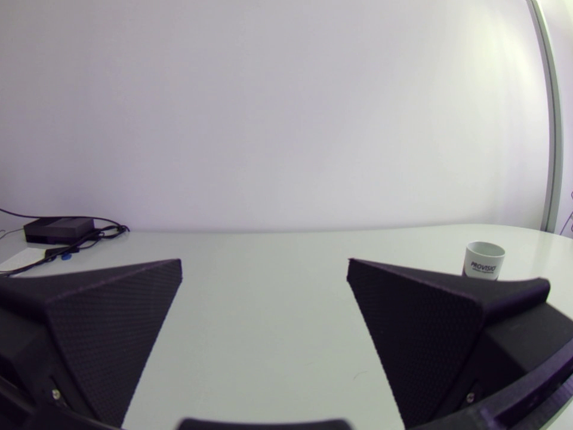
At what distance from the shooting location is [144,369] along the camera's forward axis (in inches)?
10.26

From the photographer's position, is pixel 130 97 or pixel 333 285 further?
pixel 130 97

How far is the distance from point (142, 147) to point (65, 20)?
0.64 m

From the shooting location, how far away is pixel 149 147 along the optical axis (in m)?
0.71

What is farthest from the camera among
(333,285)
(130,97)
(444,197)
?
(444,197)

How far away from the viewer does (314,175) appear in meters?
0.79

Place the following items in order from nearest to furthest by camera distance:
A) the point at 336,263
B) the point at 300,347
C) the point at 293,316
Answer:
the point at 300,347 → the point at 293,316 → the point at 336,263

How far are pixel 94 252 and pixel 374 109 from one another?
2.962 feet

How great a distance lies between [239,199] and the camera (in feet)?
2.57

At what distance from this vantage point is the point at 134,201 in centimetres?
75.1

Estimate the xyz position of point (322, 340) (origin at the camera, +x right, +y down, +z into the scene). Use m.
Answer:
(0.053, 0.175, 0.347)

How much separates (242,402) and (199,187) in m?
0.63

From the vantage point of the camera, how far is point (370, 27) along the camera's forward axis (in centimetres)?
67.7

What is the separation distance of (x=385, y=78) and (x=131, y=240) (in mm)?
914

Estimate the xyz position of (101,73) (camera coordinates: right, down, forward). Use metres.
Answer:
(-0.585, -0.444, 0.626)

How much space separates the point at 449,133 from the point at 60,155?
1.36 metres

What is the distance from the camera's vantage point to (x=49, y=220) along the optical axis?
2.134 ft

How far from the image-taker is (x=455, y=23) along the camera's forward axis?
68.5cm

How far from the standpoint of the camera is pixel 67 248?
54.6 cm

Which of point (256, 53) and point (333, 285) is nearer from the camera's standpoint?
point (333, 285)

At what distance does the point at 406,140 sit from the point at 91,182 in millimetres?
1035

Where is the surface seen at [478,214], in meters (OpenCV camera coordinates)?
(0.771, 0.012, 0.888)
